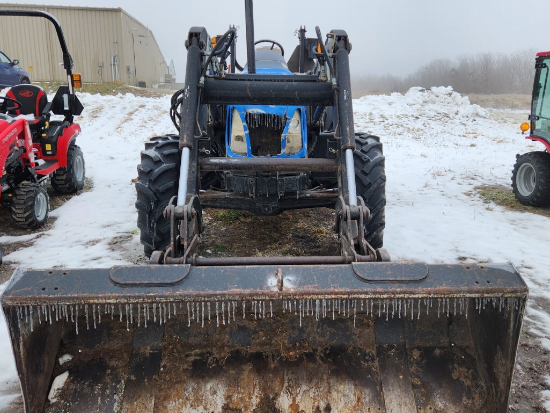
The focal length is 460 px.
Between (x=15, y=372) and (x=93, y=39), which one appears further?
(x=93, y=39)

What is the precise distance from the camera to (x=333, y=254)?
441 cm

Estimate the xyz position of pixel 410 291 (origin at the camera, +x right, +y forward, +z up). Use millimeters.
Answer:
(573, 1934, -360)

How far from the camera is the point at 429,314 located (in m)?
2.36

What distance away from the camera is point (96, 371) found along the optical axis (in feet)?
7.30

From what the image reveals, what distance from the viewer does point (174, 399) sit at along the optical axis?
7.06 ft

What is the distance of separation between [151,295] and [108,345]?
598 mm

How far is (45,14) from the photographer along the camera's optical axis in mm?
5160

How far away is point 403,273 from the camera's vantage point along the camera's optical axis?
2000mm

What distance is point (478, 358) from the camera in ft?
7.34

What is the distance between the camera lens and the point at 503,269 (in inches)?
79.8

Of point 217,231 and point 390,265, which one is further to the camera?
point 217,231

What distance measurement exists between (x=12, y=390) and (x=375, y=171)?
2989 millimetres

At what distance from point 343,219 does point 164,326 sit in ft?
4.07

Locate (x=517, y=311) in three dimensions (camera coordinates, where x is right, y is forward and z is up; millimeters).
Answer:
(1058, 1994, -456)

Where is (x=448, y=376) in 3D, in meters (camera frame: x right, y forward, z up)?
(0.84, 2.21, -0.82)

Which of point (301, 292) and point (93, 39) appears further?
point (93, 39)

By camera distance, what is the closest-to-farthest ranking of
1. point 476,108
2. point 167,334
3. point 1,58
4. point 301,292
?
point 301,292 → point 167,334 → point 1,58 → point 476,108

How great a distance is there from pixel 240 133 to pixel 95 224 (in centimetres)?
231

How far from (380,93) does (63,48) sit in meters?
22.8

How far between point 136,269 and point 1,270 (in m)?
2.68

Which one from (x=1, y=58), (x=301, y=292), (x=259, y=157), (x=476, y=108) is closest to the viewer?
(x=301, y=292)

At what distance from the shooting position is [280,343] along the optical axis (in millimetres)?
2330
